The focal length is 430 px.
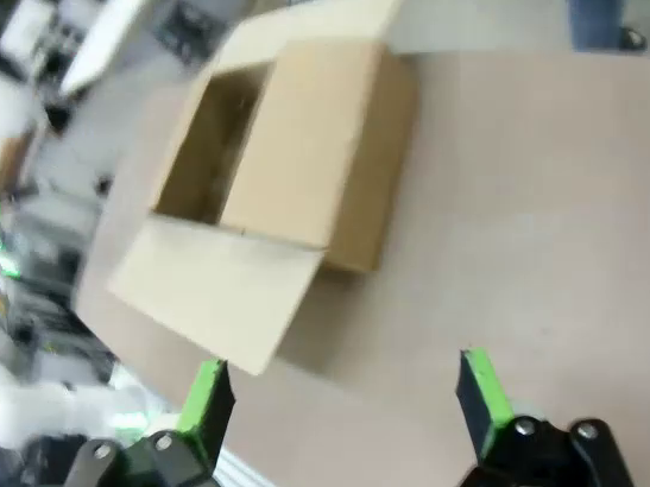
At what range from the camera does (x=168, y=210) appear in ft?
2.011

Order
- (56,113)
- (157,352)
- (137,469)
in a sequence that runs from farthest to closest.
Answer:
(56,113)
(157,352)
(137,469)

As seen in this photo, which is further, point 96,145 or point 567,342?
point 96,145

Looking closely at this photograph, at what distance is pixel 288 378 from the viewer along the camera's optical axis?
0.499 meters

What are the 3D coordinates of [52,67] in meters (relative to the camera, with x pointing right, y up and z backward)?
(-2.827, 1.824, -3.593)

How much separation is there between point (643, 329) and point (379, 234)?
0.946 feet

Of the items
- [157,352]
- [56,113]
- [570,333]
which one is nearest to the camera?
[570,333]

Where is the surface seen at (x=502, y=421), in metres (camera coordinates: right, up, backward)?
(0.045, -0.045, -0.096)

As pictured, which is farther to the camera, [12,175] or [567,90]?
[12,175]

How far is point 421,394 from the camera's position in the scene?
403 mm

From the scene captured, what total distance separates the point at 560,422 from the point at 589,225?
183 millimetres

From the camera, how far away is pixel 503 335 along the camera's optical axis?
14.73 inches

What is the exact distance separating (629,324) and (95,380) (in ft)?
7.904

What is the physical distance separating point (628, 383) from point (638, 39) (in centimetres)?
132.8

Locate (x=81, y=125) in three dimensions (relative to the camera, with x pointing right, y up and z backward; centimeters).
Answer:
(-238.7, 115.3, -365.7)

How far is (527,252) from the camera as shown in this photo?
0.382 meters

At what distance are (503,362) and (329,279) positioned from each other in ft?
0.729

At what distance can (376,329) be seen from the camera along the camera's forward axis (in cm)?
45.2

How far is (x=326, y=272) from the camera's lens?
1.679 feet

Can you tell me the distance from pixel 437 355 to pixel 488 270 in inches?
3.85

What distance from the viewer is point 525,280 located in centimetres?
37.6

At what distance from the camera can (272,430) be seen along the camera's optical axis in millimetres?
490

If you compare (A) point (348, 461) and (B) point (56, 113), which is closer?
(A) point (348, 461)
